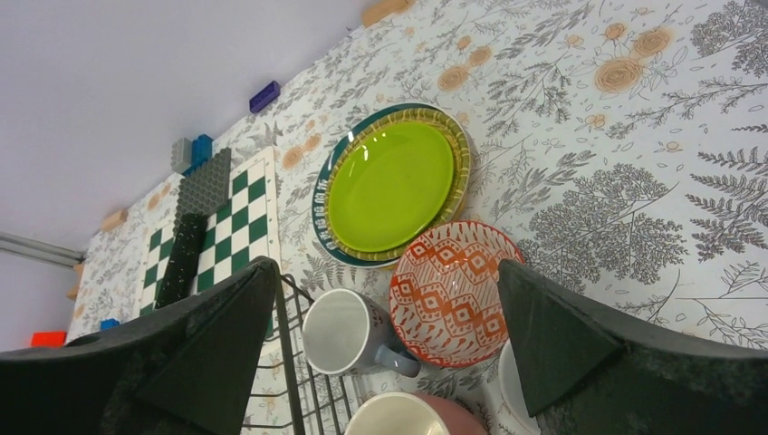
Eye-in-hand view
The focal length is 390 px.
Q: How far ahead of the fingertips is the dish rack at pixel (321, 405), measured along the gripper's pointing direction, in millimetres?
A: approx. 28 millimetres
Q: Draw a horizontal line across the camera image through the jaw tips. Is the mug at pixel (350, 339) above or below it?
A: below
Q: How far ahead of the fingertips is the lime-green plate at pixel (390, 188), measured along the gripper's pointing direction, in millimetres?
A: approx. 215 millimetres
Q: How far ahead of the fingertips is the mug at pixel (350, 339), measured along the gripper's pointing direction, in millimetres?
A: approx. 59 millimetres
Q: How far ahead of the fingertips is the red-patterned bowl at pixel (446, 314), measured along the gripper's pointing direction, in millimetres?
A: approx. 80 millimetres
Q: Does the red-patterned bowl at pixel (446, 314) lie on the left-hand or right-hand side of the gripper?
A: right
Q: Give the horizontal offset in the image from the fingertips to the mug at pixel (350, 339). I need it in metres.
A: left 0.031 metres
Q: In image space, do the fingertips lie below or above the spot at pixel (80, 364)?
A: above
